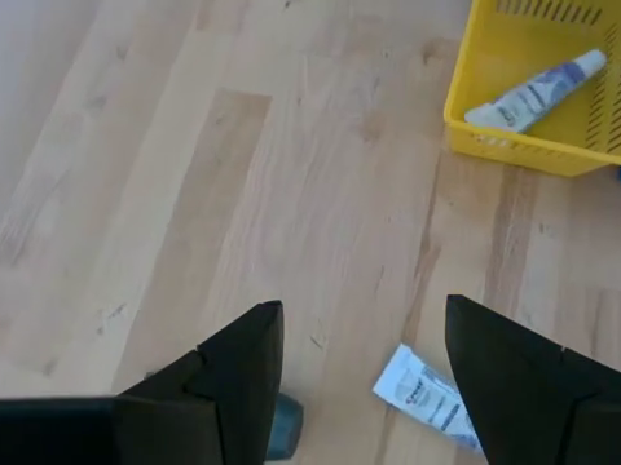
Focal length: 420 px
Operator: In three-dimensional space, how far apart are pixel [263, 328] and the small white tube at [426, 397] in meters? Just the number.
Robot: 0.203
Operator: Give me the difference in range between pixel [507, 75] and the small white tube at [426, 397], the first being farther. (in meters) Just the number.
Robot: 0.067
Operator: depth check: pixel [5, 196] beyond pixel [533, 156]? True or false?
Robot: True
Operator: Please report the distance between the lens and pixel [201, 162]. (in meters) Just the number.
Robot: 0.334
